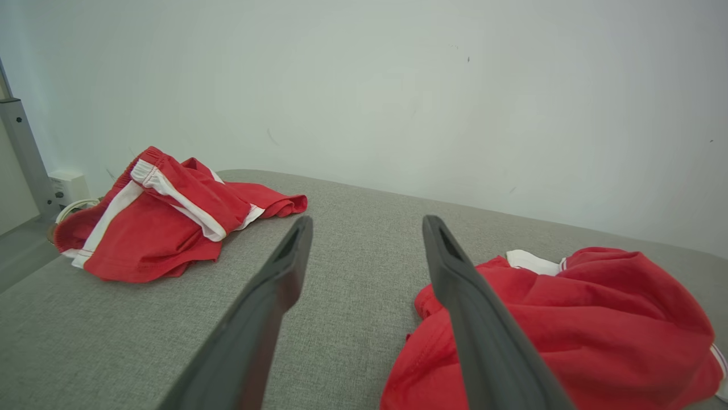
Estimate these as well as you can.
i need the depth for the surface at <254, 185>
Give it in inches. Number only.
14.3
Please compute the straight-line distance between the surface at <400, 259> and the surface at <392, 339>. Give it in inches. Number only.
3.6
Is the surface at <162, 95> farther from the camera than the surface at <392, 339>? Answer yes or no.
yes
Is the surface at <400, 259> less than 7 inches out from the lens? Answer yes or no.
no
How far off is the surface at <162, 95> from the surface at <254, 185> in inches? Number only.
16.8
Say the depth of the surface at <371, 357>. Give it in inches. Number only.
7.7
